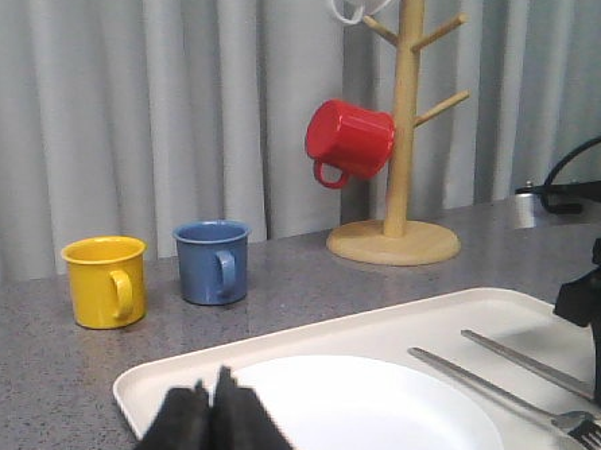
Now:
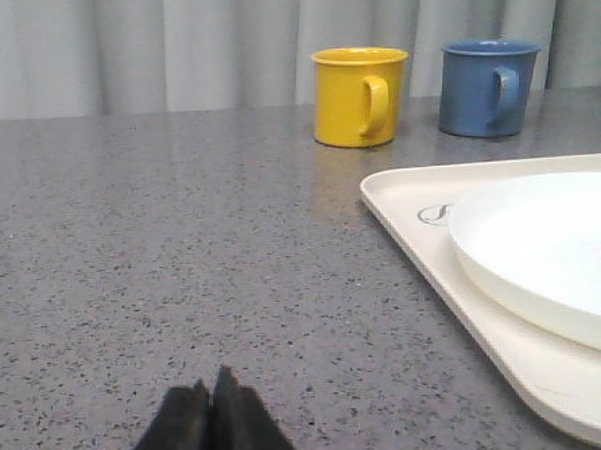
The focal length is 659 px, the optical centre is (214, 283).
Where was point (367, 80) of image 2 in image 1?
[112, 275]
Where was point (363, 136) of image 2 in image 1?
[117, 319]
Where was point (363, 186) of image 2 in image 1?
[115, 389]
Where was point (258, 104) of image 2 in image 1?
[21, 277]
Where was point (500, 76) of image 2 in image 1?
[220, 260]
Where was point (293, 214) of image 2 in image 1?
[56, 425]
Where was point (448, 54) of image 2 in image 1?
[178, 241]
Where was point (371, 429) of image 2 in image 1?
out of view
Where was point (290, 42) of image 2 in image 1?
[44, 221]
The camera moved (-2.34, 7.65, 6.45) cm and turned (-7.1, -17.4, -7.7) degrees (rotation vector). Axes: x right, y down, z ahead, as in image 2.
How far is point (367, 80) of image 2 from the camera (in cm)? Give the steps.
In image 1: (112, 275)
Lens distortion: small
Without the rotation = (112, 275) rotated by (7.1, 17.4, 7.7) degrees = (321, 192)
Disparity in y = 192 - 80 = 112 px
Pixels from centre = 192 - 283 = -91 px
Depth = (focal length × move down - pixels from centre × move ahead) / disparity = (659 × 7.65 - (-91) × 6.45) / 112 = (5041.35 - (-586.95)) / 112 = 5628.3 / 112 = 50.3 cm
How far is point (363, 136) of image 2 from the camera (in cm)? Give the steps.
In image 1: (117, 319)
Lens distortion: small
Without the rotation = (117, 319) rotated by (7.1, 17.4, 7.7) degrees = (320, 237)
Disparity in y = 237 - 136 = 101 px
Pixels from centre = 237 - 283 = -46 px
Depth = (focal length × move down - pixels from centre × move ahead) / disparity = (659 × 7.65 - (-46) × 6.45) / 101 = (5041.35 - (-296.7)) / 101 = 5338.05 / 101 = 52.9 cm
